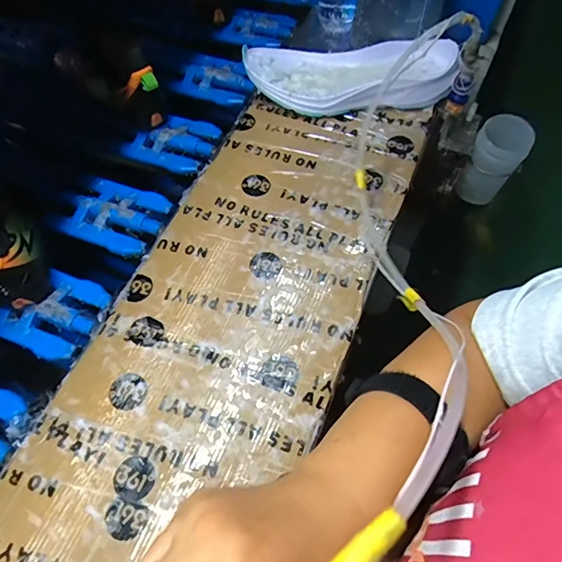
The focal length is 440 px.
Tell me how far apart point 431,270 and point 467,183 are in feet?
2.691

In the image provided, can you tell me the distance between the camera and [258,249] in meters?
0.483

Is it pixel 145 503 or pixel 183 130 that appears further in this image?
pixel 183 130

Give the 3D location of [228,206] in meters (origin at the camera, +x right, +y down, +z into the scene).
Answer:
(-0.060, -0.086, 0.513)

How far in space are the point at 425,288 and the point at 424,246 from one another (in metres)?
0.184

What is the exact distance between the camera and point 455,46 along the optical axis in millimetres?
570

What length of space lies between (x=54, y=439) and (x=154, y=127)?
426mm

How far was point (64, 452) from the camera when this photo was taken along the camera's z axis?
0.383 m

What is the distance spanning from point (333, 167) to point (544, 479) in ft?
1.378

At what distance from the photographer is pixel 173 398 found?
15.96 inches

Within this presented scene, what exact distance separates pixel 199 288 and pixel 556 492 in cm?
34.9

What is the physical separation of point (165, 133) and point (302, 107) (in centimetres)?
19.6

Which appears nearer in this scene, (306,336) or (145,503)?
(145,503)

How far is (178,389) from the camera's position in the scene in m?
0.410

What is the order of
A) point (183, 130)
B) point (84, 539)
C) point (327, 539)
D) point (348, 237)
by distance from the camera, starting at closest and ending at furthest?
point (327, 539) → point (84, 539) → point (348, 237) → point (183, 130)

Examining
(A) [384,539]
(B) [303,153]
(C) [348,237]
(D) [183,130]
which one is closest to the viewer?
(A) [384,539]

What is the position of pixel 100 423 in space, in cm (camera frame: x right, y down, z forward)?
(-16.0, 12.7, 39.5)

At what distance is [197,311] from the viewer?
0.449 meters

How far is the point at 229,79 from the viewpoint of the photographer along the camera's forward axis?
67.2cm

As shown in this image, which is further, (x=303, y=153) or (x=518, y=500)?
(x=303, y=153)

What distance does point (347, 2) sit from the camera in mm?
661

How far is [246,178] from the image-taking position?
0.535m

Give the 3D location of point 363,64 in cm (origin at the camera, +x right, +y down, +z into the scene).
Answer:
(11.0, -28.8, 59.2)
